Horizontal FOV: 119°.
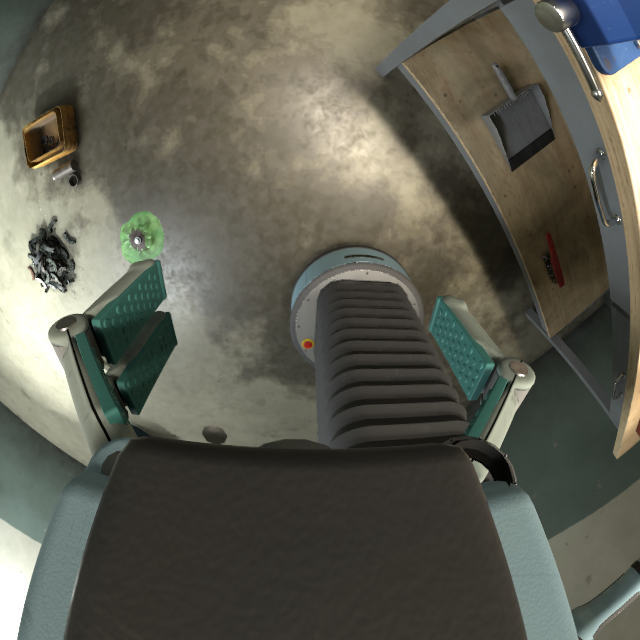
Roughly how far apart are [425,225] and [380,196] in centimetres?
22.3

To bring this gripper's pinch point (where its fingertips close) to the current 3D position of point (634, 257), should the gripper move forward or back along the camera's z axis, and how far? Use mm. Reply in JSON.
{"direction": "forward", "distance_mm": 147}

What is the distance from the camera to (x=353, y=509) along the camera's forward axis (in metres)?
0.018

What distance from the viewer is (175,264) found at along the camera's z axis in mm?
1194

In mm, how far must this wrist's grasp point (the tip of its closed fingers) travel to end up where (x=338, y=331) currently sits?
640

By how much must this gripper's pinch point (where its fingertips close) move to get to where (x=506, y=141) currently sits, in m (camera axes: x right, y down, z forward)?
(0.598, -0.558, 0.599)

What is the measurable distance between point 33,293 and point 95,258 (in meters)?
0.606

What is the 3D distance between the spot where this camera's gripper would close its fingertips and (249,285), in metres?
1.178

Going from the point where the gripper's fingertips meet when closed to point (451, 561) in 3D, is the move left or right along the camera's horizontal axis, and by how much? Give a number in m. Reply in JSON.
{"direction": "right", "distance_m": 0.017}

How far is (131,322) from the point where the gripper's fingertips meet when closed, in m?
0.070

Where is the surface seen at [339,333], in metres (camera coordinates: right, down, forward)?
(0.049, 0.034, 0.765)

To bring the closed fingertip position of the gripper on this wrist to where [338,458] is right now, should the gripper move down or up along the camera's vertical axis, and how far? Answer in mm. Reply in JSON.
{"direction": "down", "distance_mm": 16}

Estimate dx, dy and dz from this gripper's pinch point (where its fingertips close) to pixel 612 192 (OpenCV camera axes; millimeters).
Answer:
(479, -199, 170)

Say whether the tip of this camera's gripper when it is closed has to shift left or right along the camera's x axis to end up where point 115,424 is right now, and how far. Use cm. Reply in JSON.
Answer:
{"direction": "left", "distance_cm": 3.5}

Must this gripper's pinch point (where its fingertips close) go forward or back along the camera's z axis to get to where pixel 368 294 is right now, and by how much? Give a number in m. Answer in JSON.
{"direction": "forward", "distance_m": 0.800}

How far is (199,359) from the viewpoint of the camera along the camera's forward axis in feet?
4.852

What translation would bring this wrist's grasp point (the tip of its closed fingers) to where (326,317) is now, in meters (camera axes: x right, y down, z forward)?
(0.027, -0.001, 0.729)

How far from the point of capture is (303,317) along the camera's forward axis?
42.34 inches

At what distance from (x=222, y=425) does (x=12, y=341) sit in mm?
1676

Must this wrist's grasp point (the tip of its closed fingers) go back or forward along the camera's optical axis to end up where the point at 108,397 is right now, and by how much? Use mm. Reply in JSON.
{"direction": "back", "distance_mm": 79}
